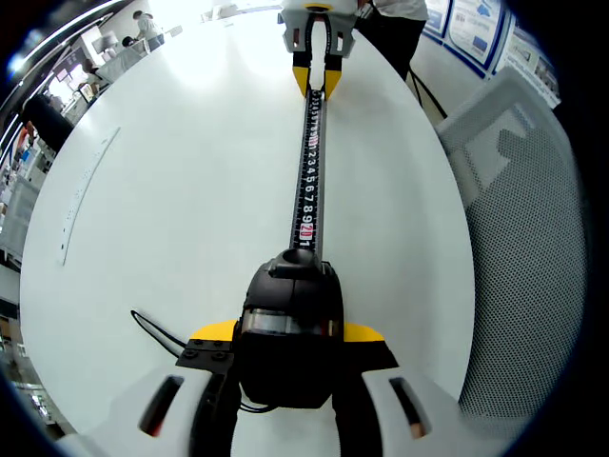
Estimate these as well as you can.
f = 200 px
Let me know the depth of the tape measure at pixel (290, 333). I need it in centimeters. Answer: The tape measure at pixel (290, 333) is at a depth of 6.5 centimeters.
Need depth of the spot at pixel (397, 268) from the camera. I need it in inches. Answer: The spot at pixel (397, 268) is at a depth of 6.0 inches.
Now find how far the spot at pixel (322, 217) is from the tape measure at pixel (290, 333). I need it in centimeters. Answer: A straight line from the tape measure at pixel (290, 333) to the spot at pixel (322, 217) would be 11.6 centimeters long.
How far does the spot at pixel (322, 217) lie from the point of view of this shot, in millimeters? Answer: The spot at pixel (322, 217) has a depth from the camera of 167 millimeters.
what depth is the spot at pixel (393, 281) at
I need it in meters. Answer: The estimated depth of the spot at pixel (393, 281) from the camera is 0.148 meters.
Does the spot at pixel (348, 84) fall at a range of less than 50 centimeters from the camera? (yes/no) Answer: Yes.
